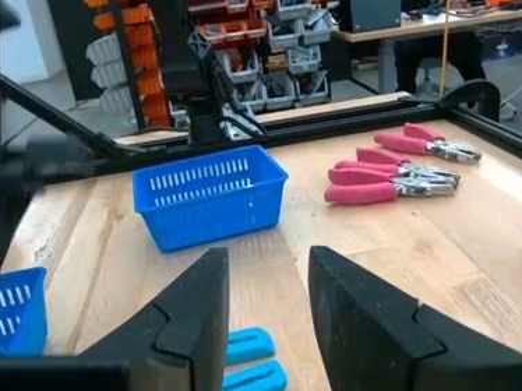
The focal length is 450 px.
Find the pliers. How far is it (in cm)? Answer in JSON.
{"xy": [419, 141], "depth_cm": 58.1}
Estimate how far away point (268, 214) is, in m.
0.460
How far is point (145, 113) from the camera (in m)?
2.754
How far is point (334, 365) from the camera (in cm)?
8.8
